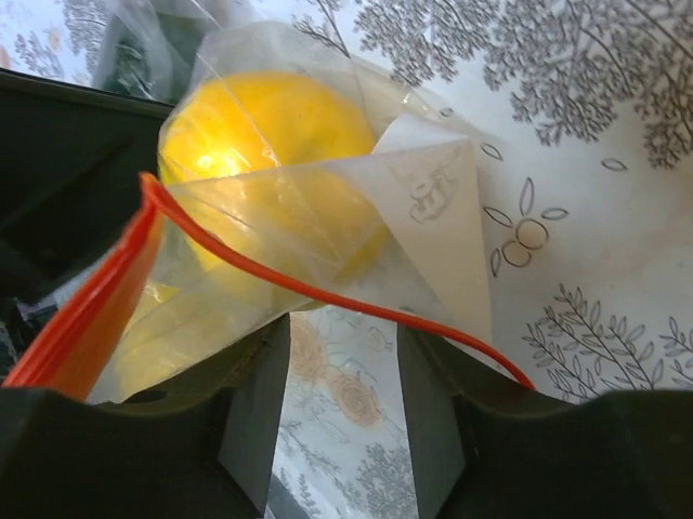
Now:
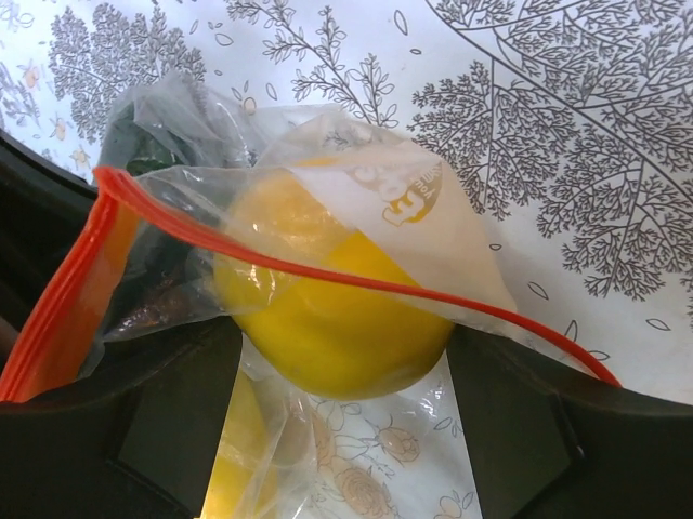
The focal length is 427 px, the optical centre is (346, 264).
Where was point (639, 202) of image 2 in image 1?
[584, 26]
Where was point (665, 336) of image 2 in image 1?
[621, 178]
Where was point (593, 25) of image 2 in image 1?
out of view
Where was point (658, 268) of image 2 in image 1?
[610, 99]
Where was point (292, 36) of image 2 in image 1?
out of view
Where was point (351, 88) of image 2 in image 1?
out of view
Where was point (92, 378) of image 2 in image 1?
on the gripper
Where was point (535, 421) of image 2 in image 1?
on the gripper
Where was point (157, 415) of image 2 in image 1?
on the gripper
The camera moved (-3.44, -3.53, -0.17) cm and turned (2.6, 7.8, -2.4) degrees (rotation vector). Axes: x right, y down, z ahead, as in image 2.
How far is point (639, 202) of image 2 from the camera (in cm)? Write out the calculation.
Same point in image 1: (584, 26)
Lens distortion: small
With the camera's turn undone = (584, 26) rotated by (-2.6, -7.8, 2.4) degrees = (517, 73)
Disparity in y = 73 - 202 = -129 px
Pixels from centre = 73 - 264 = -191 px
Depth = (focal length · move down - pixels from centre · move ahead) / disparity = (427 · (-3.53) - (-191) · (-0.17)) / (-129) = (-1507.31 - 32.47) / (-129) = -1539.78 / (-129) = 11.9 cm
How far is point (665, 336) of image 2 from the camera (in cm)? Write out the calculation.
Same point in image 1: (621, 178)
Lens distortion: small
With the camera's turn undone = (621, 178) rotated by (-2.6, -7.8, 2.4) degrees = (546, 213)
Disparity in y = 213 - 336 = -123 px
Pixels from centre = 213 - 264 = -51 px
Depth = (focal length · move down - pixels from centre · move ahead) / disparity = (427 · (-3.53) - (-51) · (-0.17)) / (-123) = (-1507.31 - 8.67) / (-123) = -1515.98 / (-123) = 12.3 cm
